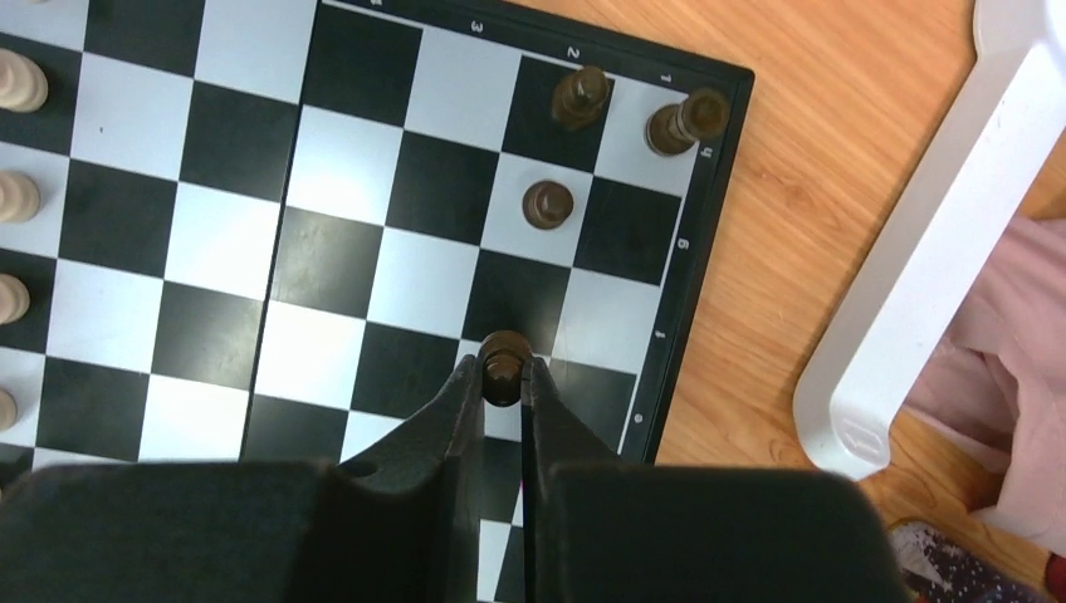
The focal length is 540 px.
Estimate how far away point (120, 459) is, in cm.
17.7
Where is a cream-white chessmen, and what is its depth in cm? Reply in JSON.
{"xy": [32, 88], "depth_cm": 15.4}
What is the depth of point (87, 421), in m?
0.174
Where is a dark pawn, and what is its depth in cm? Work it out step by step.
Position in the image: (690, 122)
Opposite edges: (679, 104), (697, 140)
Size in the image = √((697 - 679)² + (140 - 104)²) = 40 px
Actual size ≈ 1.1 cm
Distance from the camera = focal length · actual size / size in the image = 540 · 1.1 / 40 = 14.8 cm
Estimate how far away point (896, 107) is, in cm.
20.2
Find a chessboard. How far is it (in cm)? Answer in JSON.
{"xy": [283, 153], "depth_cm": 16.9}
